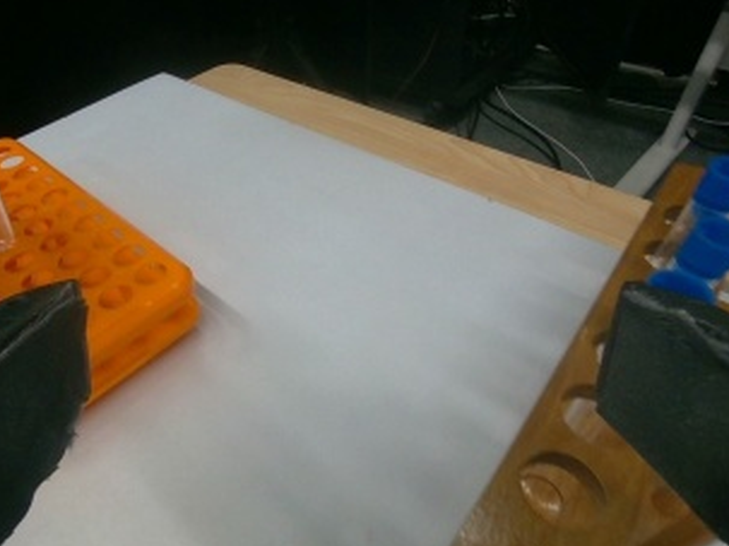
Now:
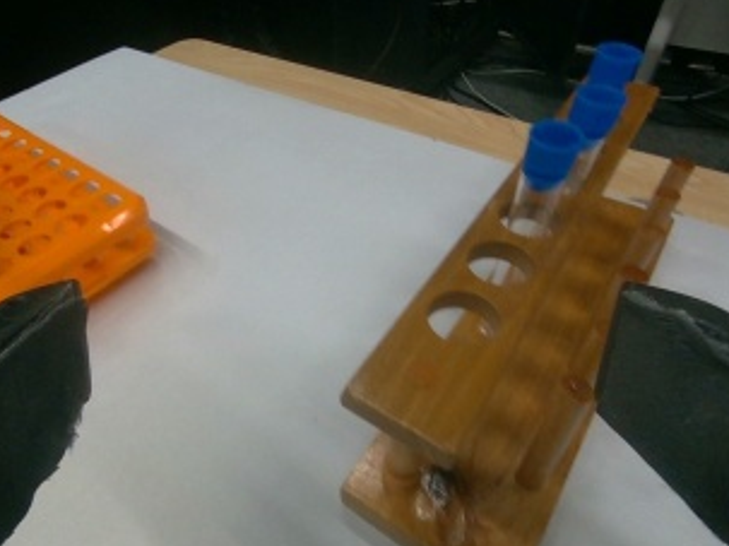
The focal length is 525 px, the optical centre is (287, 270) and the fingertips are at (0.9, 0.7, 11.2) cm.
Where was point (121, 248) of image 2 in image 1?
[167, 322]
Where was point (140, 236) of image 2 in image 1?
[185, 307]
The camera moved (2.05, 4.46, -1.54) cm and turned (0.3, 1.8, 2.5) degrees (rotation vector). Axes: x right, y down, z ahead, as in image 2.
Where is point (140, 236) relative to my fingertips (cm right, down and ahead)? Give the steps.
In image 1: (185, 307)
Lens distortion: small
Corrected for the turn = (185, 307) rotated by (-0.3, -1.8, -2.5) degrees = (170, 315)
Disparity in y = 315 - 236 = 79 px
Pixels from centre = 315 - 270 = 45 px
Depth = (focal length · move down - pixels from centre · move ahead) / disparity = (525 · 4.46 - 45 · (-1.54)) / 79 = (2341.5 - (-69.3)) / 79 = 2410.8 / 79 = 30.5 cm
Right of the camera = (x - centre x) · depth / focal length = (140 - 287) · 30.5 / 525 = -8.5 cm
Down from the camera = (y - centre y) · depth / focal length = (236 - 270) · 30.5 / 525 = -2.0 cm
From the fingertips = (right, down, depth) - fingertips = (-8.5, -2.0, 30.5) - (0.9, 0.7, 11.2) = (-9.4, -2.7, 19.3) cm
Between the fingers? no
